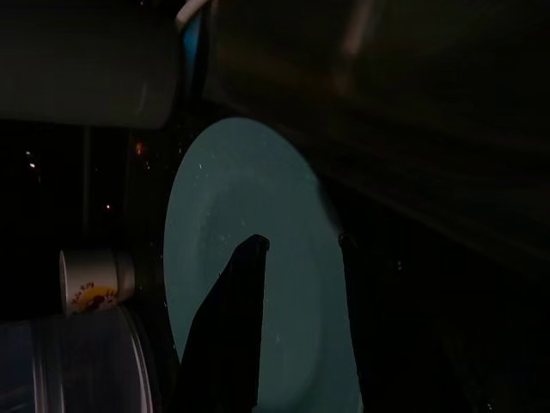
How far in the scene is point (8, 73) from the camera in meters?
0.241

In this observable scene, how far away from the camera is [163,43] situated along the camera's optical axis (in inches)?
11.95

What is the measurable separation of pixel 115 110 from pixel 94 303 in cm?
24.0

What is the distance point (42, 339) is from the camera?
1.243ft

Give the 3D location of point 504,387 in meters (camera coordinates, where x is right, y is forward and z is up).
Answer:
(0.076, 0.117, -0.062)

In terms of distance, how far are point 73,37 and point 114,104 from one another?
5.6cm

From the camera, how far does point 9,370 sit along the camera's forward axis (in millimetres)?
345

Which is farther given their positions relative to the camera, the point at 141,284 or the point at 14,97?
the point at 141,284

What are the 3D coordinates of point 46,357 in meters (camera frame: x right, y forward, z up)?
(-0.240, 0.359, -0.159)

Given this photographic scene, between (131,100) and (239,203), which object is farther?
(131,100)

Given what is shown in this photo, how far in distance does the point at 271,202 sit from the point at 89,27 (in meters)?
0.210

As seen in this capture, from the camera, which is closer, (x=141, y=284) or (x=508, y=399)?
(x=508, y=399)

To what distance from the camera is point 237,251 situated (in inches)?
3.74

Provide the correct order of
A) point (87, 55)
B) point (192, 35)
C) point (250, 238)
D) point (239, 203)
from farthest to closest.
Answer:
point (192, 35), point (87, 55), point (239, 203), point (250, 238)

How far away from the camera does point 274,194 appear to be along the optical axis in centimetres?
19.0

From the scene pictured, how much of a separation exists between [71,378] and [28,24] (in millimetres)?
321

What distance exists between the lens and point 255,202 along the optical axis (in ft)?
0.689

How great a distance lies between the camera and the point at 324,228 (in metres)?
0.149

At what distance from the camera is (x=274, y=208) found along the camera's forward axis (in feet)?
0.633

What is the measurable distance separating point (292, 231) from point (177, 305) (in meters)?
0.159

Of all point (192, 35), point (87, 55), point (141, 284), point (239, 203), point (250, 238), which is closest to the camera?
point (250, 238)

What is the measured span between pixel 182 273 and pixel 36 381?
0.202 meters

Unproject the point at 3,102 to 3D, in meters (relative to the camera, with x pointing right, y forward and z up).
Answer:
(-0.201, 0.254, 0.074)
